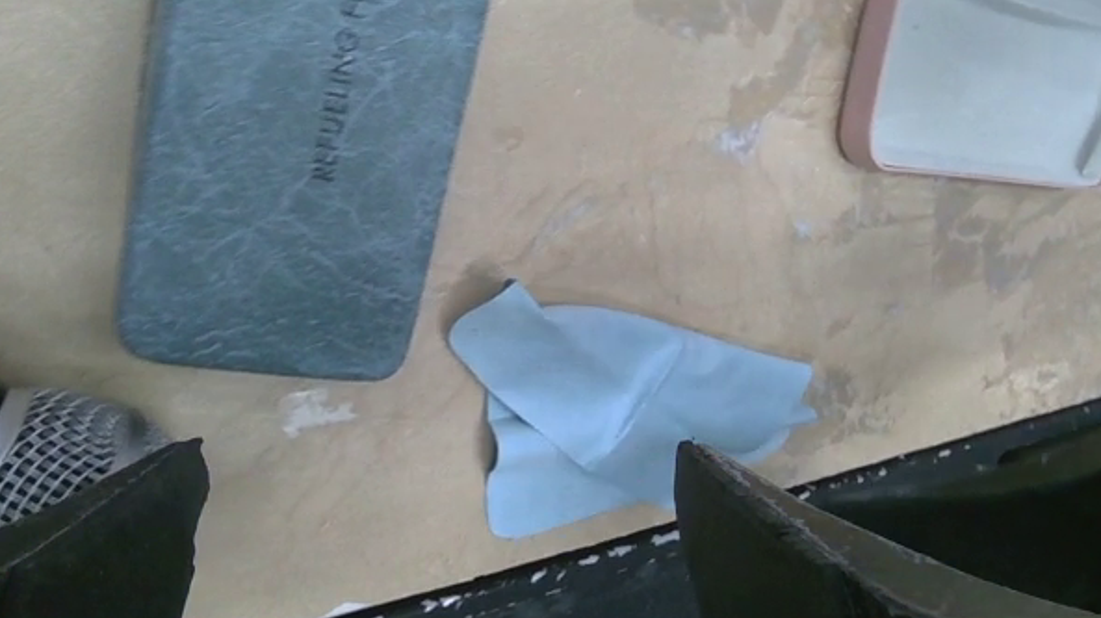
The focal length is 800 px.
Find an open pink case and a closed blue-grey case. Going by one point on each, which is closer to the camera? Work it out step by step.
Open pink case: at (1003, 60), depth ≈ 30.5 cm
Closed blue-grey case: at (297, 117), depth ≈ 16.4 cm
Comparison: 16.4 < 30.5
Answer: closed blue-grey case
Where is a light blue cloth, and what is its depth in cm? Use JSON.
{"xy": [621, 403], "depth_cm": 25.5}
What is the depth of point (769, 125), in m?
0.266
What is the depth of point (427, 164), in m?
0.180
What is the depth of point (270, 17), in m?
0.156
